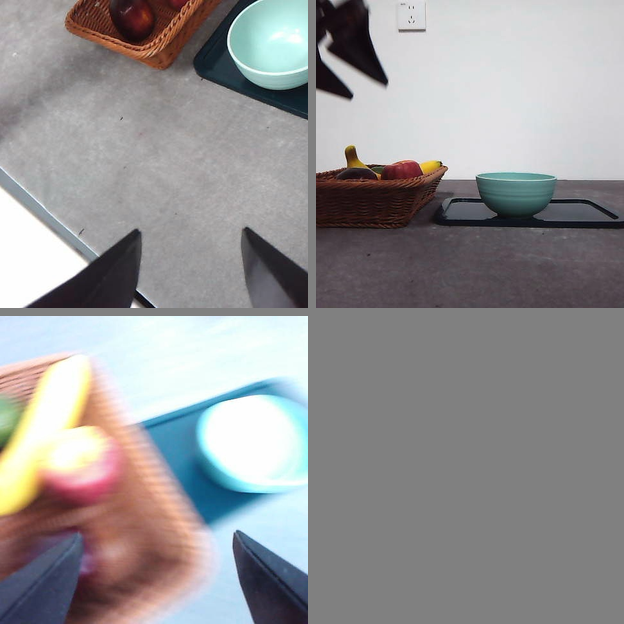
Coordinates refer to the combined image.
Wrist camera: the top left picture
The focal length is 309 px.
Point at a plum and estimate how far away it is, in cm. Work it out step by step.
Location: (131, 17)
Opposite edges: (112, 21), (154, 21)
Size in pixels = 154 - 112 = 42 px
True size ~ 6.2 cm
Distance from the camera = focal length * true size / size in pixels = 309 * 6.2 / 42 = 45.6 cm
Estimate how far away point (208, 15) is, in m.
0.46
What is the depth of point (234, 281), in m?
0.30
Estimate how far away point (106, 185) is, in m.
0.39
